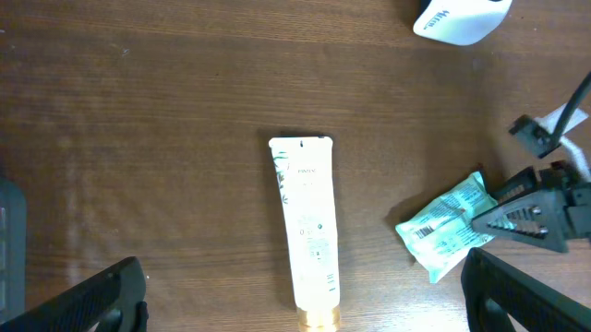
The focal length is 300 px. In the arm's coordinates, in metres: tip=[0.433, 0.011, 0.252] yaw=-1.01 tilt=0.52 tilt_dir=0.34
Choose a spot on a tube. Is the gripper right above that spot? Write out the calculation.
Tube: pixel (302, 153)
Spot straight below the gripper: (267, 206)
Offset right in the picture ≈ 0.038 m
Offset up in the picture ≈ 0.061 m
Picture right, in the arm's axes = (cos(yaw), sin(yaw)) = (cos(-1.01), sin(-1.01)) = (0.532, -0.847)
Picture up, in the arm's axes = (-sin(yaw), cos(yaw)) = (0.847, 0.532)
Move = offset right · picture right + offset up · picture up = 0.038 · (0.532, -0.847) + 0.061 · (0.847, 0.532) = (0.072, 0.000) m
Goal = tip + move = (0.433, 0.011) + (0.072, 0.000) = (0.505, 0.011) m
Length of the move = √(0.072² + 0.000²) = 0.072 m
Lined up (within 0.02 m)? 0.072 ≥ 0.02, so no
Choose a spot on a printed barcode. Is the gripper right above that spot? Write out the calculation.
Printed barcode: pixel (426, 231)
Spot straight below the gripper: (267, 206)
Offset right in the picture ≈ 0.190 m
Offset up in the picture ≈ -0.028 m
Picture right, in the arm's axes = (cos(yaw), sin(yaw)) = (cos(-1.01), sin(-1.01)) = (0.532, -0.847)
Picture up, in the arm's axes = (-sin(yaw), cos(yaw)) = (0.847, 0.532)
Move = offset right · picture right + offset up · picture up = 0.190 · (0.532, -0.847) + (-0.028) · (0.847, 0.532) = (0.077, -0.176) m
Goal = tip + move = (0.433, 0.011) + (0.077, -0.176) = (0.510, -0.165) m
Length of the move = √(0.077² + (-0.176)²) = 0.192 m
Lined up (within 0.02 m)? 0.192 ≥ 0.02, so no
